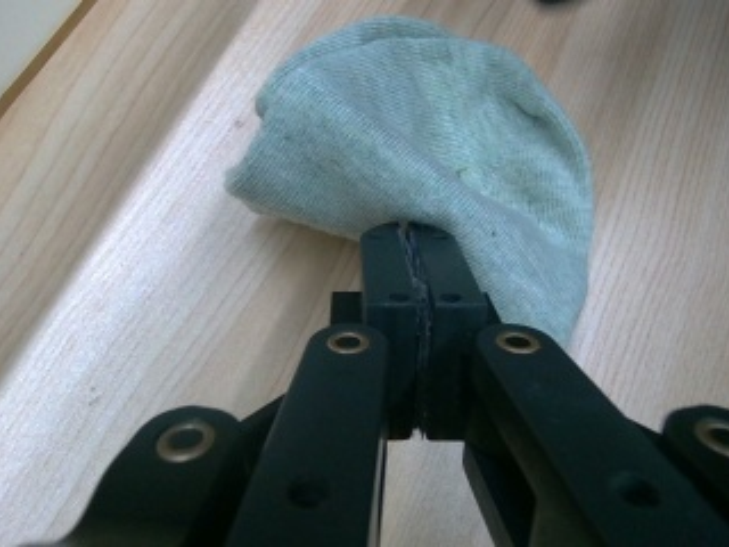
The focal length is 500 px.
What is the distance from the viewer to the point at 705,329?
135mm

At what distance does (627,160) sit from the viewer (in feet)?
0.490

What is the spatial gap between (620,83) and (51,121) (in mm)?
173

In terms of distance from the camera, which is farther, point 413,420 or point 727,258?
point 727,258

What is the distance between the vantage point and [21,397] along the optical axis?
0.117 meters

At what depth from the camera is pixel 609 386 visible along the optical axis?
5.07 inches

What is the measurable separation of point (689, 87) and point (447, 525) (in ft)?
0.506

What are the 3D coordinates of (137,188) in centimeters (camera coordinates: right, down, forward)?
(-6.2, -2.3, 13.5)

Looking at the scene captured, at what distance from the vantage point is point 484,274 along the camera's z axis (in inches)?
3.75

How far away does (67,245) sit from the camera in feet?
0.423

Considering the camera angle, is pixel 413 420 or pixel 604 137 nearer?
pixel 413 420

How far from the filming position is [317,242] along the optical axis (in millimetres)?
134

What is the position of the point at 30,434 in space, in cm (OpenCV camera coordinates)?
(-7.8, 3.8, 11.5)

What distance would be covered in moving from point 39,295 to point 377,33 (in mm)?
104

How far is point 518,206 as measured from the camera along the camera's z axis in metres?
0.117

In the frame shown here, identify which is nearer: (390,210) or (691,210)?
(390,210)

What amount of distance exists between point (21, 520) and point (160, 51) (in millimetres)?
129
